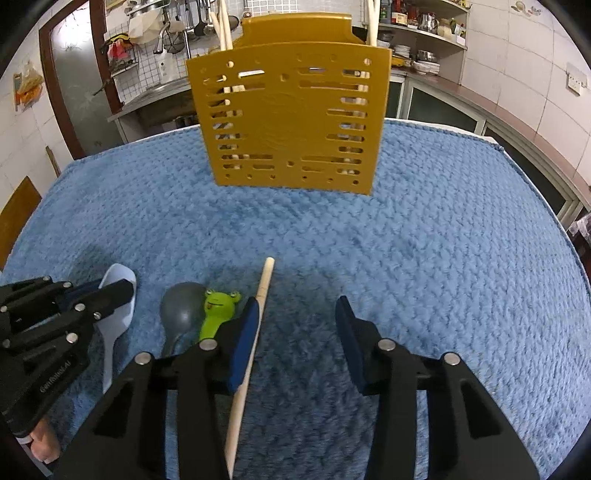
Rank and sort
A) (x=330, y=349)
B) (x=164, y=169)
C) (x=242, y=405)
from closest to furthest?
(x=242, y=405)
(x=330, y=349)
(x=164, y=169)

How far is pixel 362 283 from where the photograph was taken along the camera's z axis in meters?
0.143

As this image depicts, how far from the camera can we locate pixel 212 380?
0.062m

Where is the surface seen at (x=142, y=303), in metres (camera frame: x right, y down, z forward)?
(-0.114, 0.045, 0.136)

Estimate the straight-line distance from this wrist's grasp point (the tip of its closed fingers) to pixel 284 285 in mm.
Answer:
20

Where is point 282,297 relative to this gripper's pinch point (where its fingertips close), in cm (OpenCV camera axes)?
(-1.0, -0.2, 1.0)

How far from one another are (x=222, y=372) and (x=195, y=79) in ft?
0.631

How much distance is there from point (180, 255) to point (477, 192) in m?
0.318

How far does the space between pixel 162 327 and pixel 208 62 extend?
192mm

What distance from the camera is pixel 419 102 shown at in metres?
0.901

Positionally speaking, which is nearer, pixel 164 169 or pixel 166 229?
pixel 166 229

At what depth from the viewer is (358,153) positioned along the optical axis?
0.169 m

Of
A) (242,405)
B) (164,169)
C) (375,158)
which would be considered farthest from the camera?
(164,169)

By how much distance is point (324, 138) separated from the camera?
16.4 cm

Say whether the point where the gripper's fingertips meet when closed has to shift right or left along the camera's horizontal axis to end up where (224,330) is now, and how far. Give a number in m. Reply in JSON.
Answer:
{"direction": "left", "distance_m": 0.032}

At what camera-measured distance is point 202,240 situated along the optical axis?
171 millimetres

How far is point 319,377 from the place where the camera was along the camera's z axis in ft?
0.354

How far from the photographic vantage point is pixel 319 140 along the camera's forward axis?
0.543 feet

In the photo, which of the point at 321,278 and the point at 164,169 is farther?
the point at 164,169

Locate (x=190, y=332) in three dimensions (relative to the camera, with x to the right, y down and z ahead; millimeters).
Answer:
(-66, 56, 124)

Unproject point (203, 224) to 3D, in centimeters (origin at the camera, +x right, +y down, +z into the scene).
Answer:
(-7.9, -1.6, 18.3)

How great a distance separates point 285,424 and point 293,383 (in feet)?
0.080

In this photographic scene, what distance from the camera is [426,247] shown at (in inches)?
6.24

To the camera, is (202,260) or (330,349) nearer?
(330,349)

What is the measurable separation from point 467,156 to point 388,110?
3.426ft

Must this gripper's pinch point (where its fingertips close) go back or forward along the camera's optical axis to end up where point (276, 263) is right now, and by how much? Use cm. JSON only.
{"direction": "forward", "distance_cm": 2.7}

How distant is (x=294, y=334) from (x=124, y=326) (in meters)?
0.122
